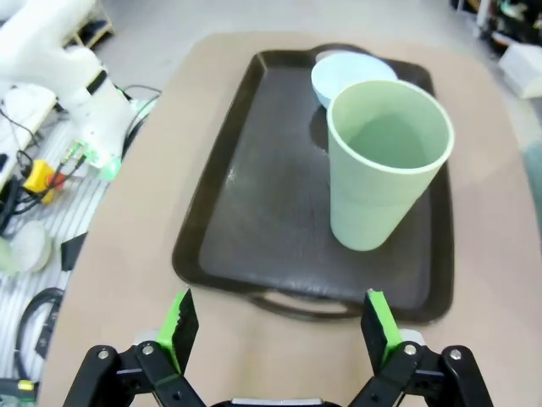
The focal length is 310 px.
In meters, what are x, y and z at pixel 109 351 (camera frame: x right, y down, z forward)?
(-0.055, 0.046, 0.084)

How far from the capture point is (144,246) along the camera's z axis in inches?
13.65

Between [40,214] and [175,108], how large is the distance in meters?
0.450

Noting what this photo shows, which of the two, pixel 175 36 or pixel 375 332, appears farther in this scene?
pixel 175 36

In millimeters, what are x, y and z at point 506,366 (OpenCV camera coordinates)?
(239, 161, 223)

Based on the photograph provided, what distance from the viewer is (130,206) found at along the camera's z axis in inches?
14.90

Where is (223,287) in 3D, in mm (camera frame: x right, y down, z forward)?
(-52, 77, 299)

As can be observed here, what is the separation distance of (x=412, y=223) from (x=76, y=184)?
26.75 inches

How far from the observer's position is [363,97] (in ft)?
0.672

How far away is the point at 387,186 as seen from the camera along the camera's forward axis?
7.23 inches

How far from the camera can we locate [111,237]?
35.9cm

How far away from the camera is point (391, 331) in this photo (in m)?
0.100

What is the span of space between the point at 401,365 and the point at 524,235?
1.099 feet

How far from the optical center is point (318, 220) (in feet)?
1.085

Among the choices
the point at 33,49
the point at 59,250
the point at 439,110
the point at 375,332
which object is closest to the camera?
the point at 375,332

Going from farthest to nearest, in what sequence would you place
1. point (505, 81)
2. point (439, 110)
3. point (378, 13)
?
point (378, 13) > point (505, 81) > point (439, 110)

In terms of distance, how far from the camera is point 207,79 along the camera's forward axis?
485 millimetres

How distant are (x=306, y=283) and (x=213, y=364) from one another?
12.3 centimetres

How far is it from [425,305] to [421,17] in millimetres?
2721

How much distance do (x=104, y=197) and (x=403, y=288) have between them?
39.8 cm

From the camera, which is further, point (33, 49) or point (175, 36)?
point (175, 36)

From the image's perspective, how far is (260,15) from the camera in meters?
2.218
